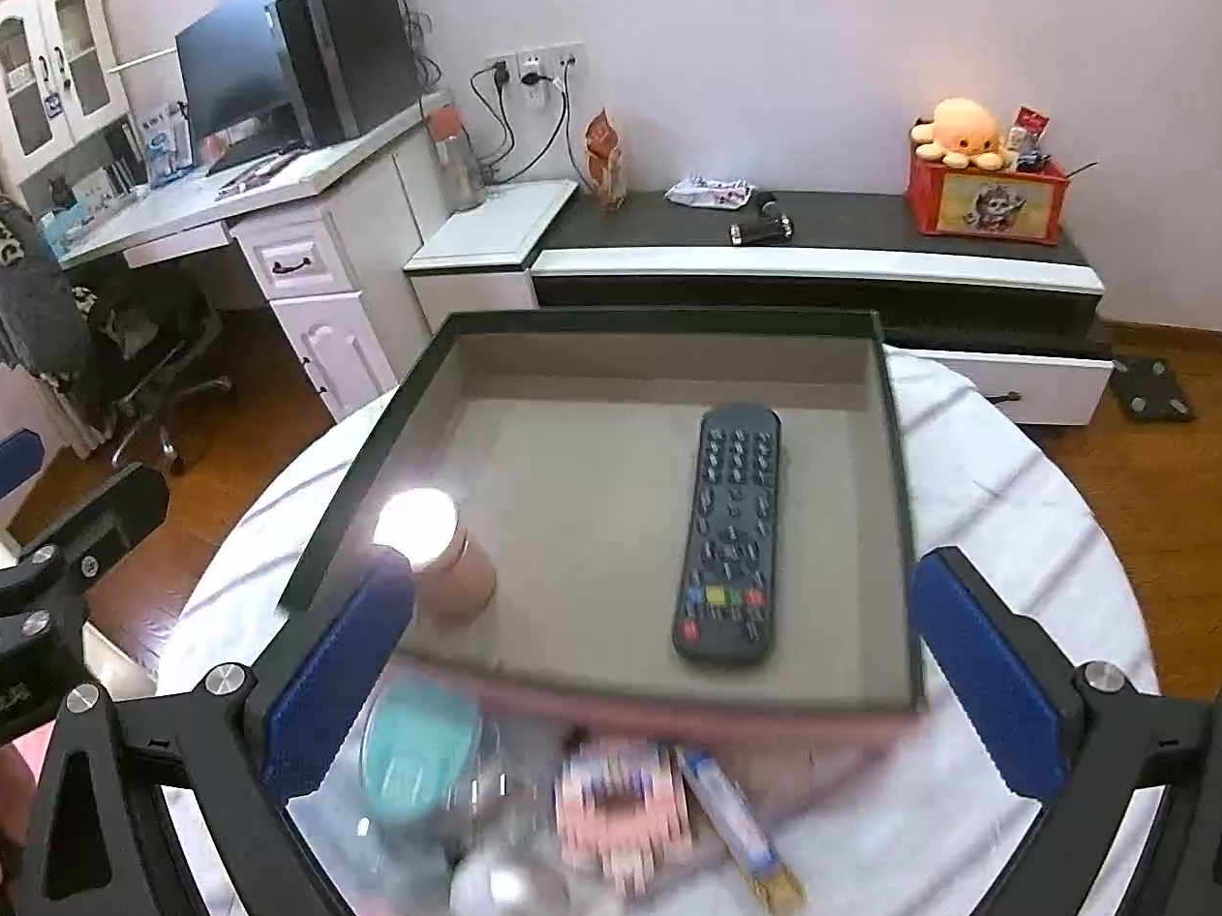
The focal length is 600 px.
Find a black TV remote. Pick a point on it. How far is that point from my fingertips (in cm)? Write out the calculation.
Where the fingertips would meet: pixel (664, 548), depth ≈ 12.9 cm
Black TV remote: pixel (726, 609), depth ≈ 25.3 cm
Forward = object depth - fingertip depth = 25.3 - 12.9 = 12.4 cm
Right of the fingertips ≈ 2.9 cm
Down from the fingertips ≈ 6.4 cm
Distance = sqrt(forward^2 + right^2 + down^2) = sqrt(12.4^2 + 2.9^2 + 6.4^2) = 14.3 cm
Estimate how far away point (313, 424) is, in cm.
151.6
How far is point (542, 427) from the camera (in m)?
0.374
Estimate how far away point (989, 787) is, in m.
0.179
